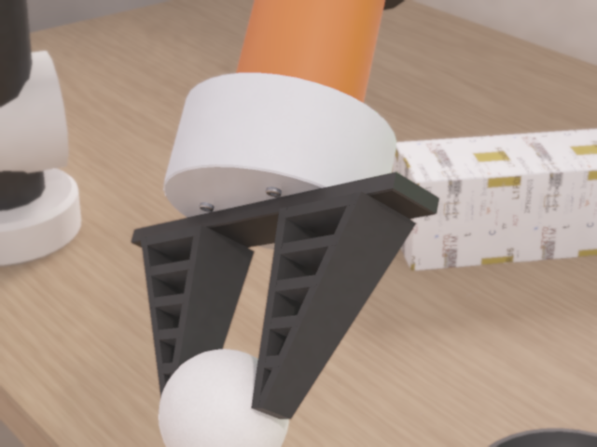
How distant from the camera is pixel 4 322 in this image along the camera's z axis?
80.0cm

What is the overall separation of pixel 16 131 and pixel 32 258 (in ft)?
0.314

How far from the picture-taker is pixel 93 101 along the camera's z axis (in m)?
1.139

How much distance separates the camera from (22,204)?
87.3 centimetres

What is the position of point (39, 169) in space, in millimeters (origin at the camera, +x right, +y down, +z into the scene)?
(-188, -40, 867)

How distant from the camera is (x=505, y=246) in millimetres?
861

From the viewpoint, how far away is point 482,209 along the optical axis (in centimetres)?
84.3

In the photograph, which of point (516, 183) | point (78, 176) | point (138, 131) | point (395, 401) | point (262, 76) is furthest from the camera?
point (138, 131)

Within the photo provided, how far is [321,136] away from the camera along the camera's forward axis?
36.2 cm

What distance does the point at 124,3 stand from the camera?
4.507 ft

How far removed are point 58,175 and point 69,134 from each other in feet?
0.527

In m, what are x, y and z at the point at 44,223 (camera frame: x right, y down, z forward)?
(-0.184, 0.000, 0.862)

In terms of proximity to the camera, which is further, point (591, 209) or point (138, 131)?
point (138, 131)

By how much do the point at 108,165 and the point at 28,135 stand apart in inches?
7.12

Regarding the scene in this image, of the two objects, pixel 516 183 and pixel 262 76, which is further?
pixel 516 183

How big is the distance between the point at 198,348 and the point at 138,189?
60.0 centimetres

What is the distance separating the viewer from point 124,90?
1163 millimetres

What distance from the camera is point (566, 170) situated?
0.840m

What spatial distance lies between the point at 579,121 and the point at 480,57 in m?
0.181

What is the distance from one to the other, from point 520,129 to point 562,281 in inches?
10.45

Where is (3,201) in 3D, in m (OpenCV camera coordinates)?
(-0.214, -0.016, 0.863)

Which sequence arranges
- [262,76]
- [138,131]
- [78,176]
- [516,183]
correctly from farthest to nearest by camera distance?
1. [138,131]
2. [78,176]
3. [516,183]
4. [262,76]

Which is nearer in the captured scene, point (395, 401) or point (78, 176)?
point (395, 401)
